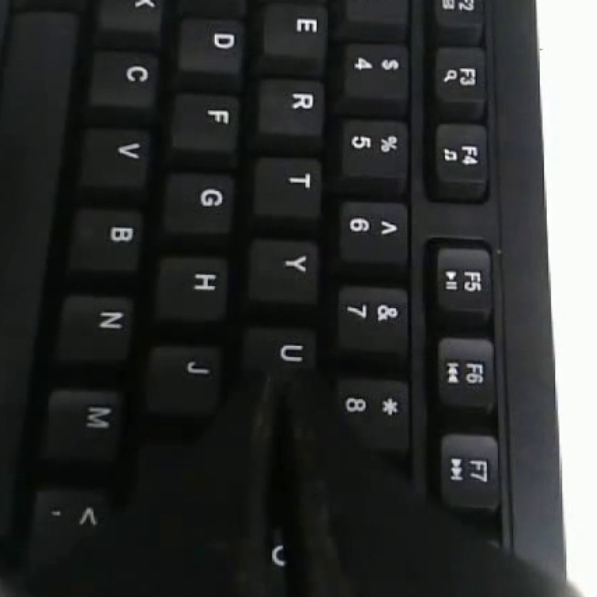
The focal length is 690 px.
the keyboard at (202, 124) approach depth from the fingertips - 5 cm.
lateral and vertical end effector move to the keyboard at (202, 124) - Left: 2 cm, up: 5 cm.
